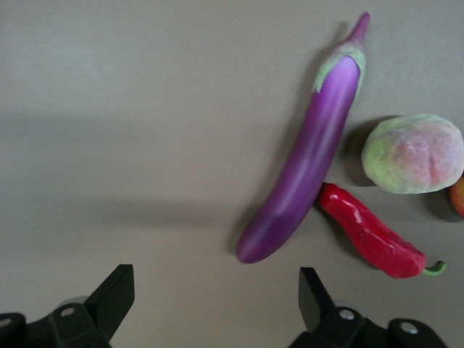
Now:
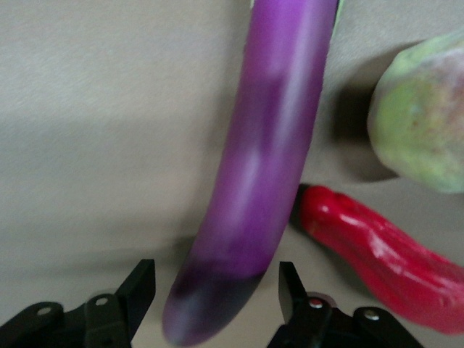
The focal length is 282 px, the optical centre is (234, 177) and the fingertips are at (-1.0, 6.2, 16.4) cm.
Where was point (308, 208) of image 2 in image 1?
[325, 195]
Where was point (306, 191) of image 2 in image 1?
[325, 186]
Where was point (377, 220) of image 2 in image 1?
[360, 206]
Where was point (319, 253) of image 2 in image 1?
[326, 223]
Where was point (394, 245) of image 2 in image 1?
[368, 219]
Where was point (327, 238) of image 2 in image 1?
[333, 212]
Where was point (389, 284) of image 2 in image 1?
[363, 239]
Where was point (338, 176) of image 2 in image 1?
[343, 180]
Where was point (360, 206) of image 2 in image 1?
[353, 197]
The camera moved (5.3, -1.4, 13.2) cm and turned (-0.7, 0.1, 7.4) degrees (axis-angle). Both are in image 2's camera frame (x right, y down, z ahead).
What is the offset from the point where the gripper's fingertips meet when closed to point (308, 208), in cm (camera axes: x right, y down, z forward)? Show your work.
Match in image 1: (325, 195)
Lens distortion: small
With the camera's turn undone = (325, 195) rotated by (0.7, -0.1, -7.4) degrees = (326, 180)
Parallax in y = 180 - 208 = -28 px
Pixels from centre = 180 - 177 = 3 px
Depth = (focal length * move down - pixels from centre * move ahead) / parallax = (282 * (-1.4) - 3 * 13.2) / (-28) = (-394.8 - 39.6) / (-28) = -434.4 / (-28) = 15.5 cm
Right of the camera = (x - centre x) * depth / focal length = (308 - 234) * 15.5 / 282 = 4.1 cm
Down from the camera = (y - centre y) * depth / focal length = (208 - 177) * 15.5 / 282 = 1.7 cm
Offset = (right, down, depth) - fingertips = (4.1, 1.7, 15.5) - (-1.0, 6.2, 16.4) = (5.1, -4.5, -0.9) cm
Would the fingertips close on that exact spot? no
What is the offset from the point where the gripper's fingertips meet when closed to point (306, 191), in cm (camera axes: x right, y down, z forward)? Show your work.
Match in image 1: (325, 186)
Lens distortion: small
With the camera's turn undone = (325, 186) rotated by (0.7, -0.1, -7.4) degrees = (325, 171)
Parallax in y = 171 - 191 = -20 px
Pixels from centre = 171 - 177 = -6 px
Depth = (focal length * move down - pixels from centre * move ahead) / parallax = (282 * (-1.4) - (-6) * 13.2) / (-20) = (-394.8 - (-79.2)) / (-20) = -315.6 / (-20) = 15.8 cm
Right of the camera = (x - centre x) * depth / focal length = (306 - 234) * 15.8 / 282 = 4.0 cm
Down from the camera = (y - centre y) * depth / focal length = (191 - 177) * 15.8 / 282 = 0.8 cm
Offset = (right, down, depth) - fingertips = (4.0, 0.8, 15.8) - (-1.0, 6.2, 16.4) = (5.0, -5.4, -0.6) cm
Would the fingertips close on that exact spot? no
